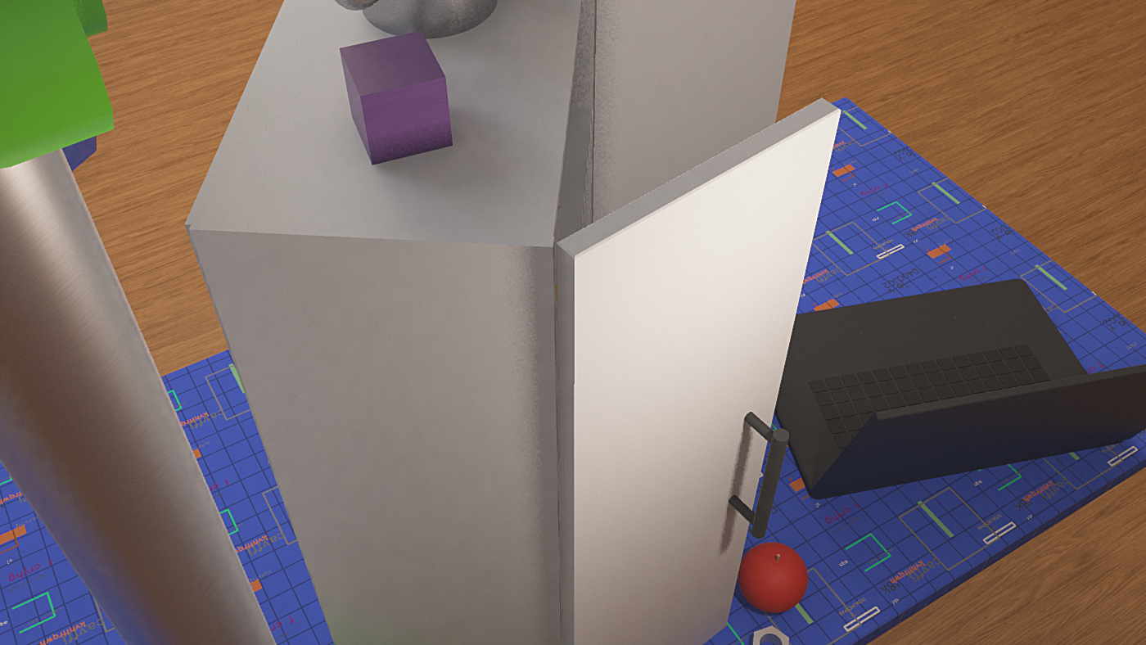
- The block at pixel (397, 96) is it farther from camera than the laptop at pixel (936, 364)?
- no
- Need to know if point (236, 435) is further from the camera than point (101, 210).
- no
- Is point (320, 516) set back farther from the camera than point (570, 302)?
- yes
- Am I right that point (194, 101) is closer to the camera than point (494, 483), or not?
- no
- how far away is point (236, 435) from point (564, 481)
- approx 63.2 cm
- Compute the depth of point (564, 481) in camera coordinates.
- 67.1 cm, roughly.
